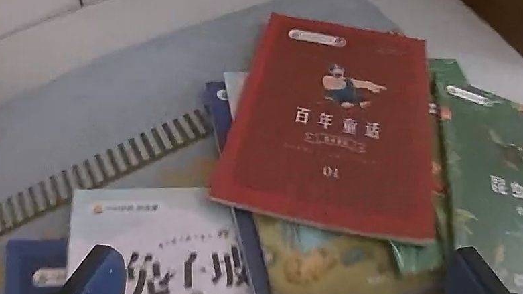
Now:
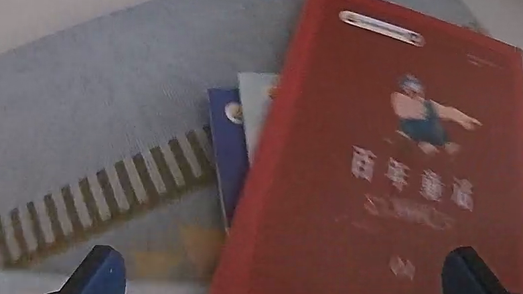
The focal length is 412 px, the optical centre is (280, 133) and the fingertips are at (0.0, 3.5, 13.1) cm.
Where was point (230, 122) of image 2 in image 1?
[219, 100]
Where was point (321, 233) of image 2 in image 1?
[277, 153]
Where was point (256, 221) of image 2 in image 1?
[237, 150]
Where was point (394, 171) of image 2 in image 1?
[324, 119]
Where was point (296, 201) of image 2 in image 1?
[261, 137]
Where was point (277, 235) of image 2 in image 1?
[250, 155]
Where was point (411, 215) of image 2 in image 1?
[335, 142]
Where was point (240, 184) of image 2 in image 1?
[227, 132]
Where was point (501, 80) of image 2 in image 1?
[403, 61]
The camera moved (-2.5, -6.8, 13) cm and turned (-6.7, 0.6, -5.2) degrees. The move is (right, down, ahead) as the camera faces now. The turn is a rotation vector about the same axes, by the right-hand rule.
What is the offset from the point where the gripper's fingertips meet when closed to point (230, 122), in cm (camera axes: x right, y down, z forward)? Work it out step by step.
Match in image 1: (219, 100)
Lens distortion: small
Without the rotation = (219, 100) rotated by (6.7, -0.6, 5.2) degrees = (219, 45)
Parallax in y = 45 - 122 = -77 px
Pixels from centre = 45 - 133 = -88 px
Depth = (focal length · move down - pixels from centre · move ahead) / parallax = (412 · (-6.8) - (-88) · 13) / (-77) = (-2801.6 - (-1144)) / (-77) = -1657.6 / (-77) = 21.5 cm
Right of the camera = (x - centre x) · depth / focal length = (230 - 280) · 21.5 / 412 = -2.6 cm
Down from the camera = (y - centre y) · depth / focal length = (122 - 133) · 21.5 / 412 = -0.6 cm
Offset = (right, down, depth) - fingertips = (-2.6, -0.6, 21.5) - (0.0, 3.5, 13.1) = (-2.6, -4.1, 8.4) cm
Between the fingers? no
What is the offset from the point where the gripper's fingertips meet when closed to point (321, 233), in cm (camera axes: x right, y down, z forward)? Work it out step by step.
Match in image 1: (277, 153)
Lens distortion: small
Without the rotation = (277, 153) rotated by (6.7, -0.6, 5.2) degrees = (273, 104)
Parallax in y = 104 - 233 = -129 px
Pixels from centre = 104 - 133 = -29 px
Depth = (focal length · move down - pixels from centre · move ahead) / parallax = (412 · (-6.8) - (-29) · 13) / (-129) = (-2801.6 - (-377)) / (-129) = -2424.6 / (-129) = 18.8 cm
Right of the camera = (x - centre x) · depth / focal length = (321 - 280) · 18.8 / 412 = 1.9 cm
Down from the camera = (y - centre y) · depth / focal length = (233 - 133) · 18.8 / 412 = 4.6 cm
Offset = (right, down, depth) - fingertips = (1.9, 4.6, 18.8) - (0.0, 3.5, 13.1) = (1.9, 1.1, 5.7) cm
Between the fingers? no
